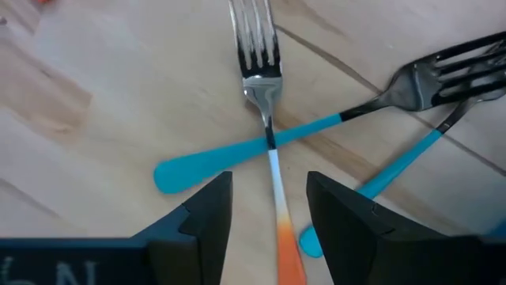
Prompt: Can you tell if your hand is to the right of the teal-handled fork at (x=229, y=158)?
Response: yes

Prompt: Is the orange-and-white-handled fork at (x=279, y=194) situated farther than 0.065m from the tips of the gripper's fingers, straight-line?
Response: no

